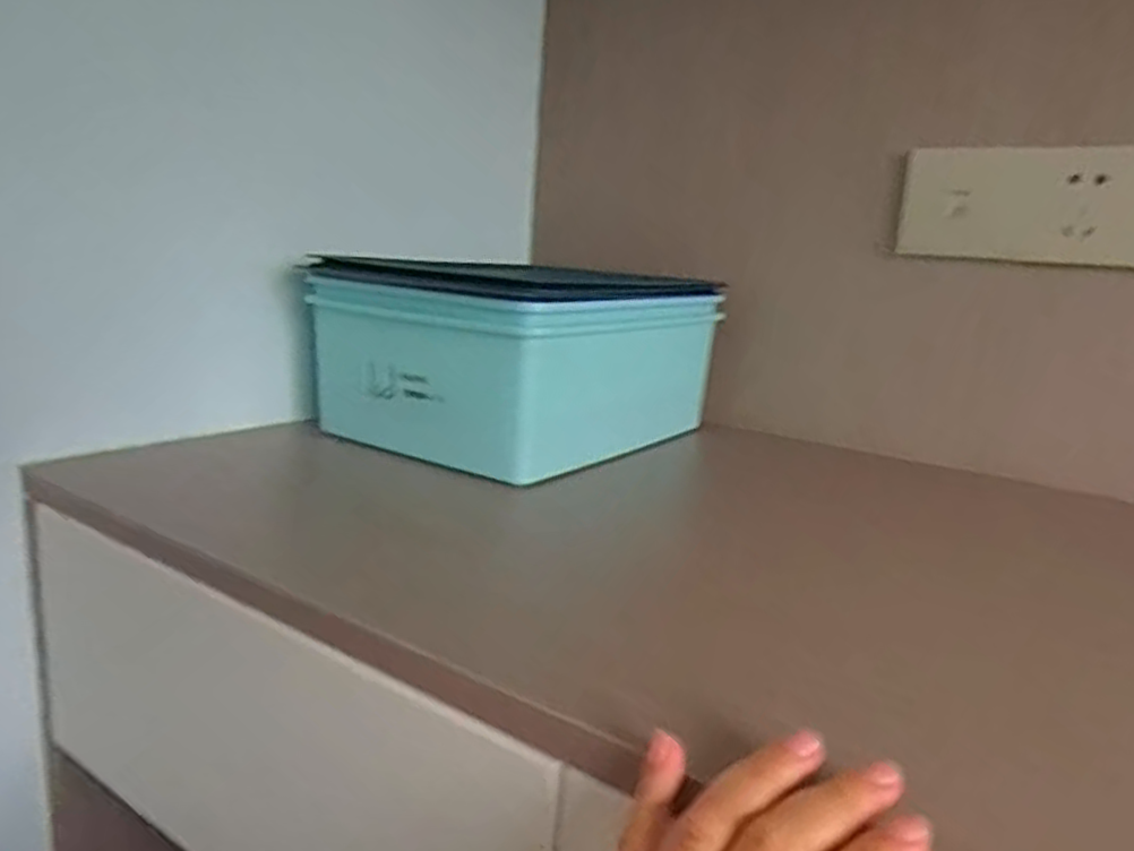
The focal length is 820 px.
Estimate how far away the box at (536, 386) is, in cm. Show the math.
Edges: (314, 365), (707, 387)
Physical size ≈ 33.2 cm
Apparent size = √((707 - 314)² + (387 - 365)²) = 394 px
Distance from the camera = focal length × physical size / apparent size = 820 × 33.2 / 394 = 69.1 cm
